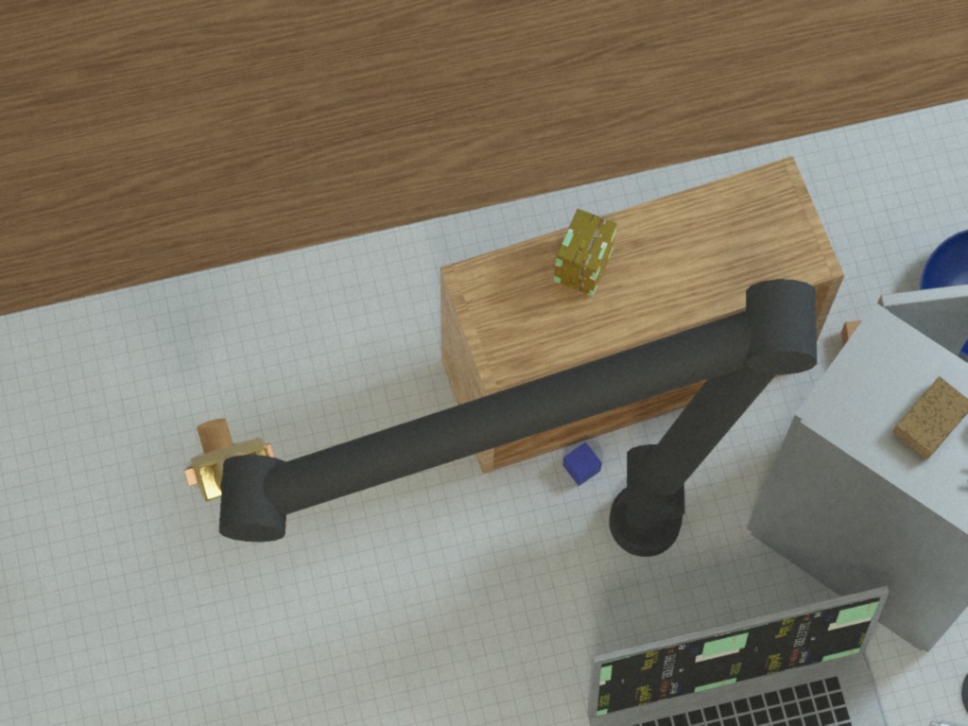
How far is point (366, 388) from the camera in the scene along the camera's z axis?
9.610ft

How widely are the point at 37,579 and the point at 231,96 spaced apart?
1.448 metres

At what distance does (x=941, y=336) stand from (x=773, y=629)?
1.253ft

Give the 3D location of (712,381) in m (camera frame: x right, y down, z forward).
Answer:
(0.234, 0.019, 2.376)

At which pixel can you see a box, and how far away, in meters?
(584, 251), 2.578 meters

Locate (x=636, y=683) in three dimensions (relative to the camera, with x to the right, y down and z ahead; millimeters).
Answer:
(177, 372, 2696)

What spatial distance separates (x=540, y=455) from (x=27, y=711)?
2.286ft

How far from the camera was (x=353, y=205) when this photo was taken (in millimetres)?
4017

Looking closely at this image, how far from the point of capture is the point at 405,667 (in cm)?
280.8

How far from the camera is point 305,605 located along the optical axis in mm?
2833

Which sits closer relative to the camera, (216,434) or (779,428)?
(216,434)

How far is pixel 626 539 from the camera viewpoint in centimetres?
283.0

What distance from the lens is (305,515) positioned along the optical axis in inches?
113.05

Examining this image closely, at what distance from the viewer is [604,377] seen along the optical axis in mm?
2248

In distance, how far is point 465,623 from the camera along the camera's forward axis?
282.7cm

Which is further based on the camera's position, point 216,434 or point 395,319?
point 395,319

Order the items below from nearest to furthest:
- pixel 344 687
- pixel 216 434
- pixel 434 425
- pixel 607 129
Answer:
pixel 434 425 < pixel 216 434 < pixel 344 687 < pixel 607 129

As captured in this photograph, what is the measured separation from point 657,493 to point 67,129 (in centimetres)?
176.3
